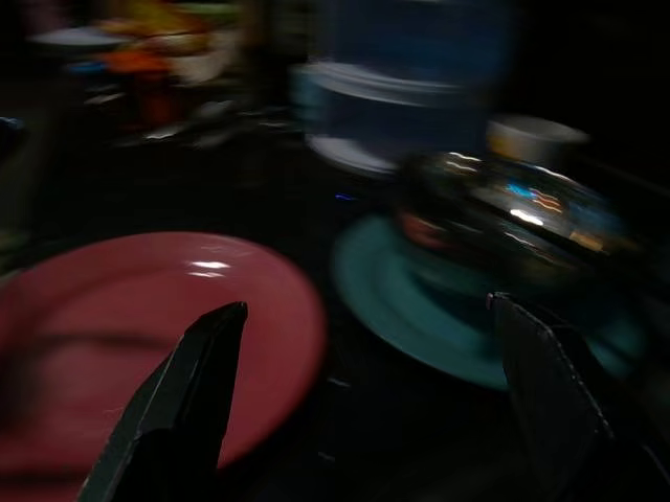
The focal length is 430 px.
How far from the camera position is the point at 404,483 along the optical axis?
8.01 inches

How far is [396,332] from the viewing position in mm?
270

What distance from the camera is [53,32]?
2.785 feet

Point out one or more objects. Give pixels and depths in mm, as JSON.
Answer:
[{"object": "teal plate", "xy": [418, 304], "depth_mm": 304}]

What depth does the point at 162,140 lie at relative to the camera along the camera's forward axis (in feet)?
1.76

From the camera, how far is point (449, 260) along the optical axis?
0.907ft

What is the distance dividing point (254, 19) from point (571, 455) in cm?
85.4

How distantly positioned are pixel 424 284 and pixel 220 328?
0.25 m

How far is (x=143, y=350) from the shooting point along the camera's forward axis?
0.819 ft

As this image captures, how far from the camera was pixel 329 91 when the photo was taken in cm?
53.9

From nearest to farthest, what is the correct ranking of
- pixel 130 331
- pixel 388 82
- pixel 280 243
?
pixel 130 331 < pixel 280 243 < pixel 388 82

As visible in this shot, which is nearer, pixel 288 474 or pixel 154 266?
pixel 288 474

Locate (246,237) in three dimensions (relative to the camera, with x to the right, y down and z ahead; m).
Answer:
(-0.078, -0.005, 0.362)

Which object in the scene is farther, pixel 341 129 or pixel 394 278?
pixel 341 129

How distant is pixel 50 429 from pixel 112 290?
10.5 cm

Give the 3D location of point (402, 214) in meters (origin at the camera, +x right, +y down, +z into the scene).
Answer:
(0.047, -0.021, 0.305)

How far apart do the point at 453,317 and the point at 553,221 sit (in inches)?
4.21

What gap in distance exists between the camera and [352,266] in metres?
0.32
